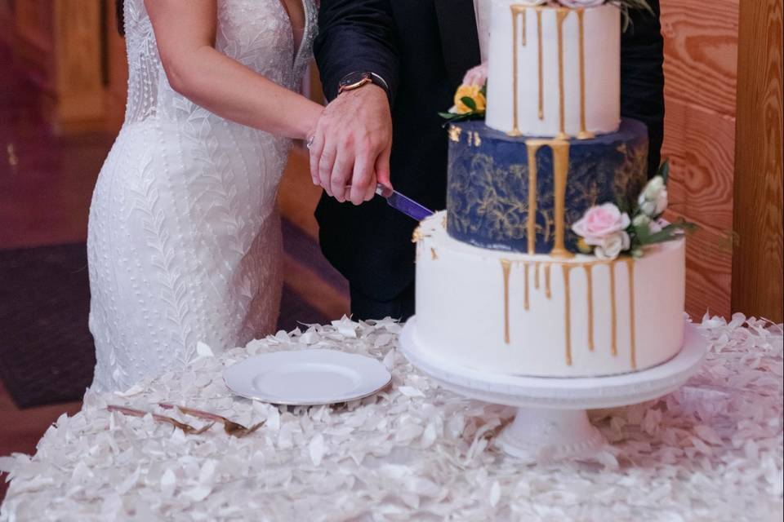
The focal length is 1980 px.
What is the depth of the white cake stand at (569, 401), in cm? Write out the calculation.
Opposite edges: (399, 347), (706, 351)
Actual size ≈ 32.2 cm
Apparent size = √((706 − 399)² + (351 − 347)²) = 307 px
Distance from the camera = focal length × actual size / apparent size = 1980 × 32.2 / 307 = 207.7 cm
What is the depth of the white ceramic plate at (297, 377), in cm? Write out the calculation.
Opposite edges: (223, 376), (391, 376)
Actual size ≈ 20.3 cm
Apparent size = 391 − 223 = 168 px
Distance from the camera = focal length × actual size / apparent size = 1980 × 20.3 / 168 = 239.2 cm
